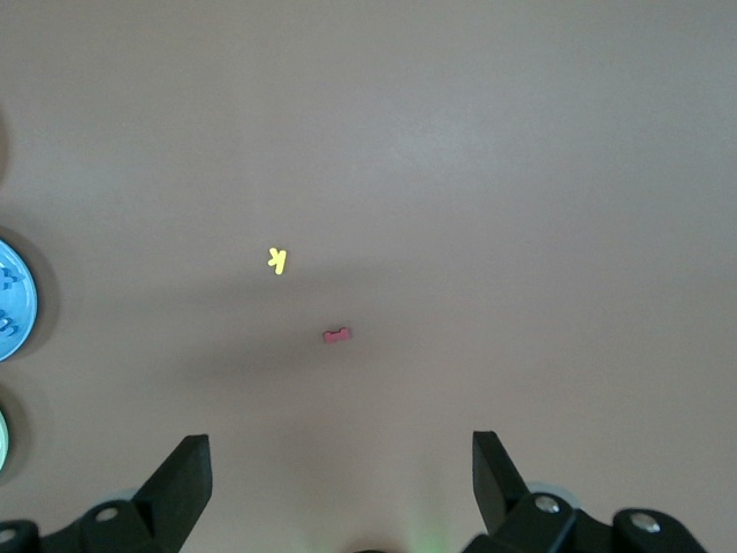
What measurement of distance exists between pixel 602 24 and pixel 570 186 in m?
0.20

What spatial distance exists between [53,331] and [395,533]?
0.59 meters

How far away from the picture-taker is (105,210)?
23.55 inches

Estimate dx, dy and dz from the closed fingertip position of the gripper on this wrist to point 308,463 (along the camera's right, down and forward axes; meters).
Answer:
(-0.084, 0.218, 0.503)

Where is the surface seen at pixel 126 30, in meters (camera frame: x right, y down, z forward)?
(-0.310, -0.314, 0.559)

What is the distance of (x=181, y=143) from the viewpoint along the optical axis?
584 mm

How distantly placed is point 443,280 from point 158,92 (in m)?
0.45

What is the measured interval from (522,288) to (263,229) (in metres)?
0.37

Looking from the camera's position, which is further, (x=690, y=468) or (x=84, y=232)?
(x=690, y=468)

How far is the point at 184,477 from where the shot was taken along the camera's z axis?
128 millimetres

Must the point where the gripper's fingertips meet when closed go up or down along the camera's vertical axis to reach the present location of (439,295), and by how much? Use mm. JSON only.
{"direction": "up", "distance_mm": 36}

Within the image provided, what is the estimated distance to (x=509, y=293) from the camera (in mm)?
623

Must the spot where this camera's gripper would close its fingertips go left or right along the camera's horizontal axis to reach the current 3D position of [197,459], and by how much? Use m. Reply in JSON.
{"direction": "left", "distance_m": 0.043}

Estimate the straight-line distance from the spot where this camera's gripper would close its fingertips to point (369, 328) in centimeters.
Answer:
46.6

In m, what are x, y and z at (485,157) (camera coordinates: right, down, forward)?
(0.152, -0.161, 0.590)

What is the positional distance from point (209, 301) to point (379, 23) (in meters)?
0.43

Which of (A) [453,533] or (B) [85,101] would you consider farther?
(A) [453,533]

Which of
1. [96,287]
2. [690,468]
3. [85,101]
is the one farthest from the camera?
[690,468]

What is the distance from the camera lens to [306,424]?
65.5 centimetres

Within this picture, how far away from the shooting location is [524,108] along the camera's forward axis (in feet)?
1.90

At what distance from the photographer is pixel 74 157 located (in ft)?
1.92

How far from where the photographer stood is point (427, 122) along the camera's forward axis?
582 mm

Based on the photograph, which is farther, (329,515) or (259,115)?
(329,515)

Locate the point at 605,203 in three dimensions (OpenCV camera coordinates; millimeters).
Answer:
(318, -102, 602)

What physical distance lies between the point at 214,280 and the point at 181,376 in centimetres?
15.2

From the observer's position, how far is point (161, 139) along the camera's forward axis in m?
0.58

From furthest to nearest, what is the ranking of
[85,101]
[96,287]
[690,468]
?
[690,468]
[96,287]
[85,101]
